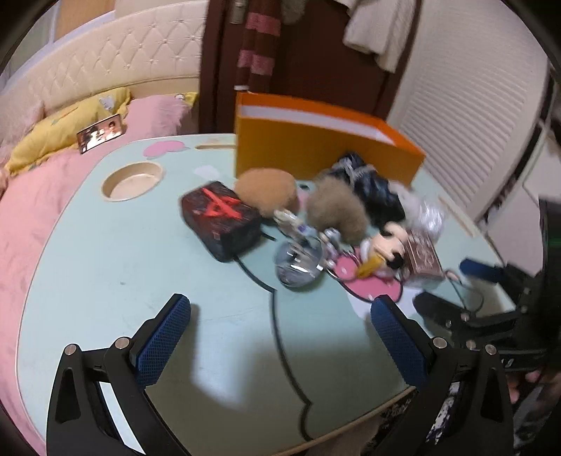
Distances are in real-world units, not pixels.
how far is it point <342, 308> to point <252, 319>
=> 5.9 centimeters
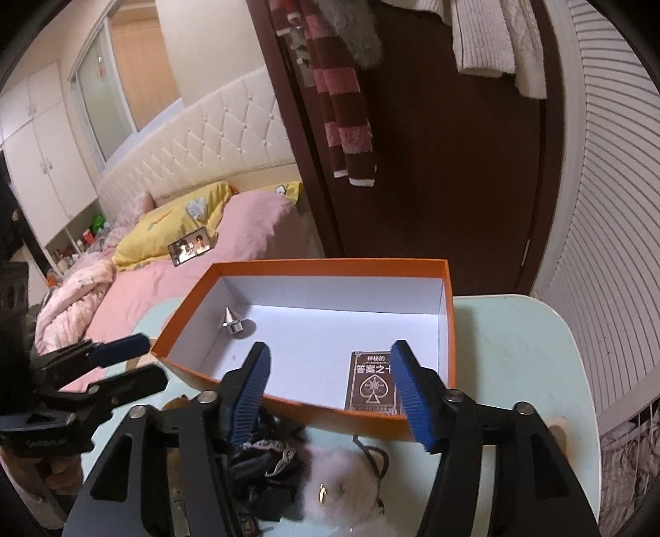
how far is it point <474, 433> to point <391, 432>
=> 9.2 centimeters
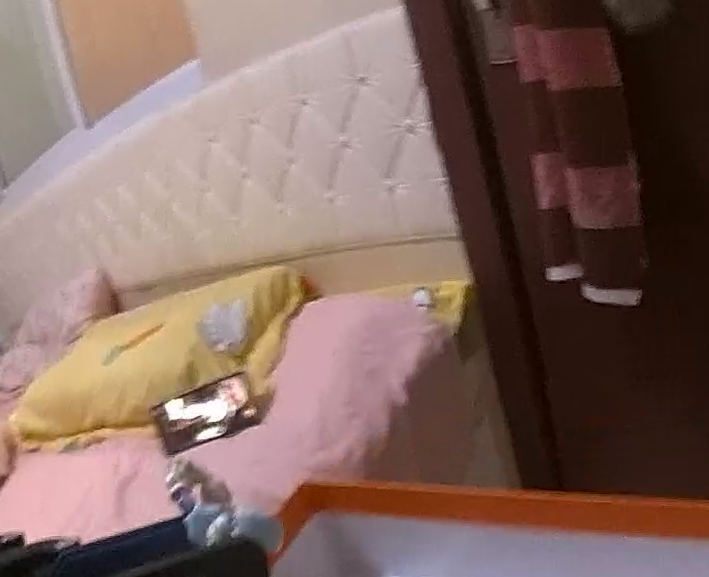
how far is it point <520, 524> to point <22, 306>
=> 192.6 centimeters
